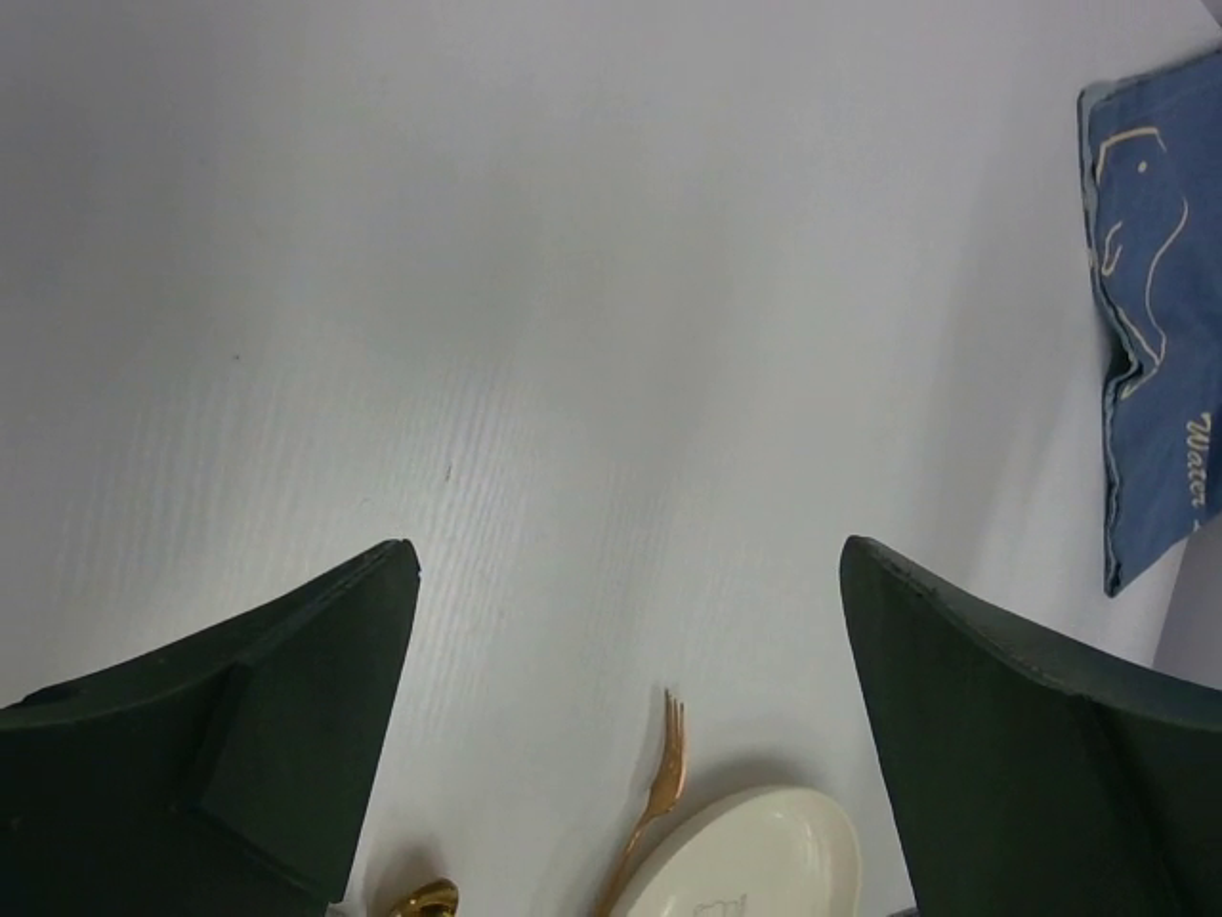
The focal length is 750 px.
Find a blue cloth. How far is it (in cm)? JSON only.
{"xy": [1148, 128], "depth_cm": 52.5}
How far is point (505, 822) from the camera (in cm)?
33.7
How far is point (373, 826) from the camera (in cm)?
30.2
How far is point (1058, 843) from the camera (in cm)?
7.3
